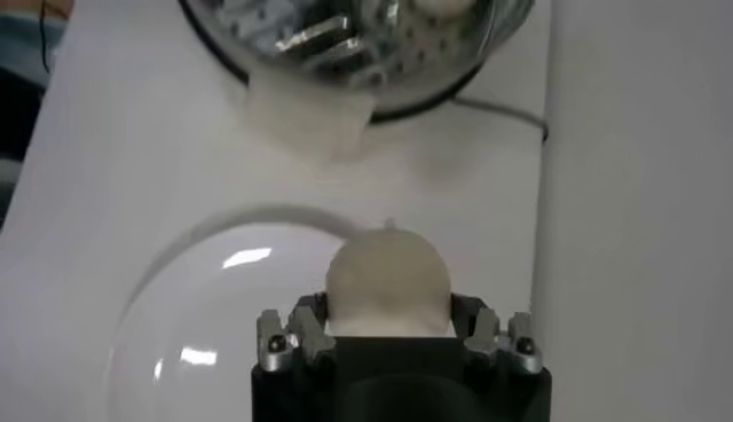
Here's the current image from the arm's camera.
Estimate depth: the surface at (356, 49). Report lengths in inches. Round it. Answer: 13 inches
Which object, the surface at (669, 383) or the surface at (575, 202), has more distance to the camera? Answer: the surface at (575, 202)
Is distance camera to the surface at (572, 390) smaller than 10 inches? Reply YES or NO. Answer: NO
Taking 11 inches as the threshold, is the surface at (522, 322) beyond it from the camera? Reply YES or NO. Answer: NO
What's the z-distance of the surface at (225, 109) from the camera (inches)? Round it. Answer: 17 inches
Please report the distance between the lens and the surface at (330, 196). Report lengths in inches. Round it. Answer: 18 inches
